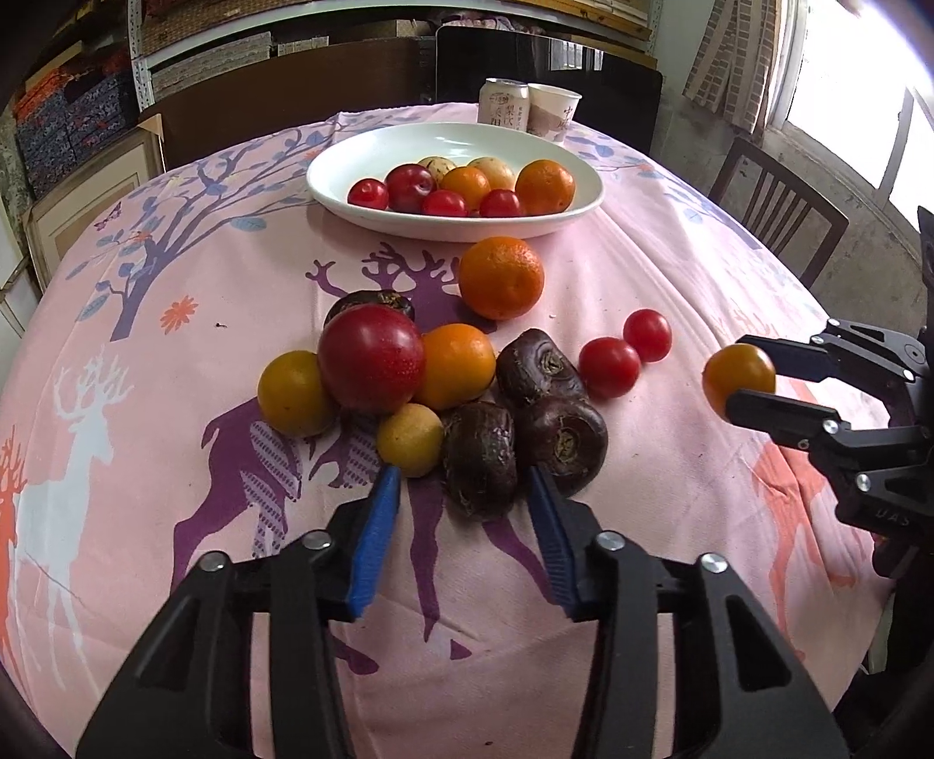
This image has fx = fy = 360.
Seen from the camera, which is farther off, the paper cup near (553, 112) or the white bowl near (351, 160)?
The paper cup
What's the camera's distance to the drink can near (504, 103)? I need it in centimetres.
33.0 cm
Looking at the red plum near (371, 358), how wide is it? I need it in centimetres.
3.9 cm
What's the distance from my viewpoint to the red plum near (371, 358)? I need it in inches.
4.6 in
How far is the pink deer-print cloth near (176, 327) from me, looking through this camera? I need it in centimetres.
17.8 cm
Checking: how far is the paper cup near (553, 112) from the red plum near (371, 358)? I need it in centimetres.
43.1 cm
